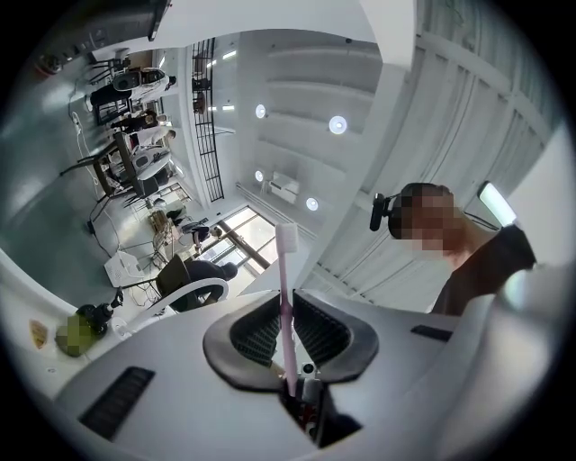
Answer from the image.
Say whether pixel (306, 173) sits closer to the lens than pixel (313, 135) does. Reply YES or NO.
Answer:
NO.
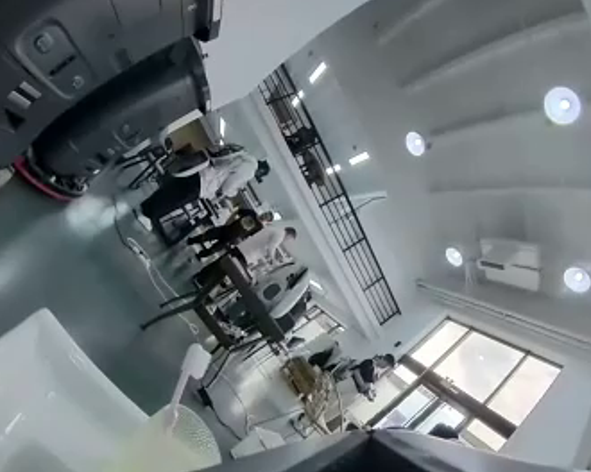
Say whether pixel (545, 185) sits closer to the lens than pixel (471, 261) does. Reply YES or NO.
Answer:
YES.
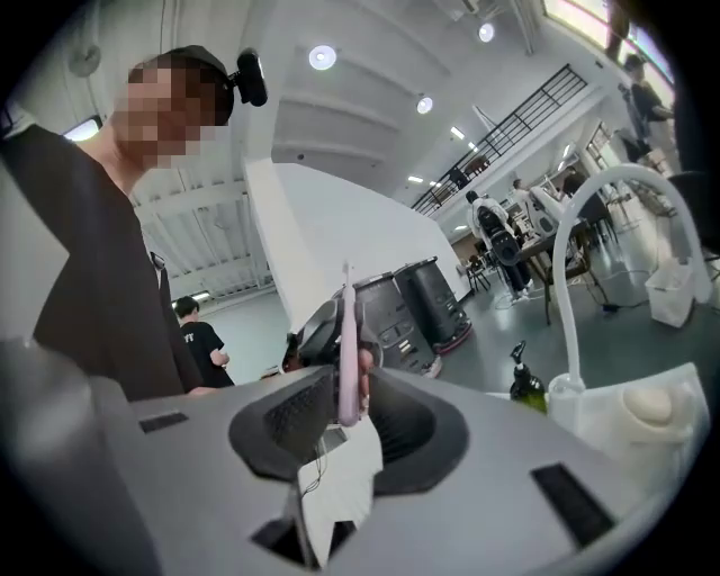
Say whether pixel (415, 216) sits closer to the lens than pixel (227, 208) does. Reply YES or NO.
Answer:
NO.
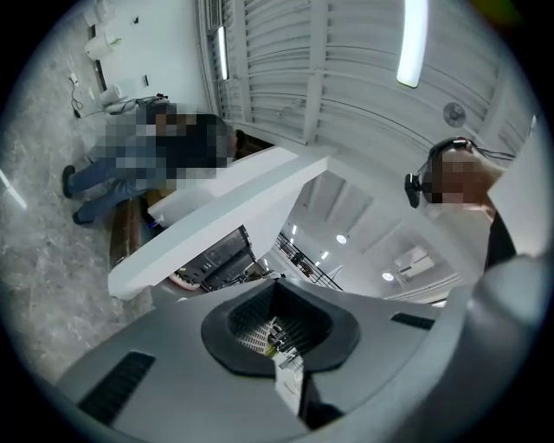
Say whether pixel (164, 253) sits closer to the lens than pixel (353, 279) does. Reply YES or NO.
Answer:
YES.
